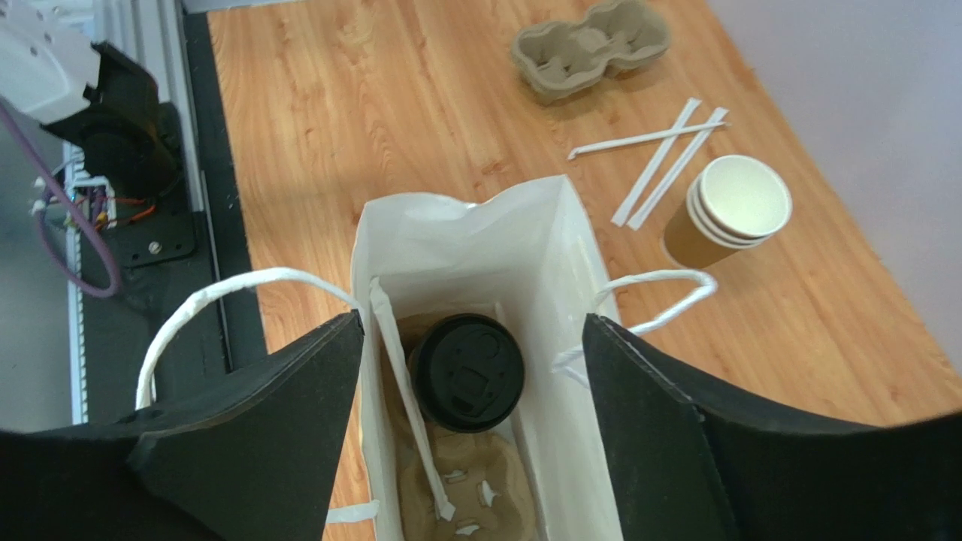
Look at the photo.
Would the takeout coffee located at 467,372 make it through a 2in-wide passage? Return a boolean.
False
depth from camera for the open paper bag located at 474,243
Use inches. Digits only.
11.5
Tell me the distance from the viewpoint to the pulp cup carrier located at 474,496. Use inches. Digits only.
16.6
